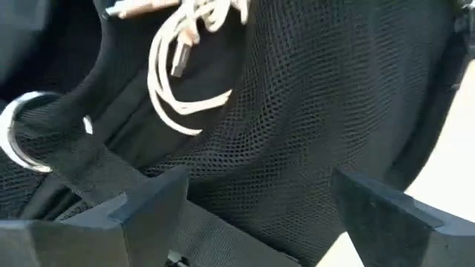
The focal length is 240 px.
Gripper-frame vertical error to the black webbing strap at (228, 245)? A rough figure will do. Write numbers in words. Six centimetres down.
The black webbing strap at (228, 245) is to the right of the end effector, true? No.
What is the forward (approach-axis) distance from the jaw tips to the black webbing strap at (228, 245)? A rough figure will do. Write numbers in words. Two centimetres.
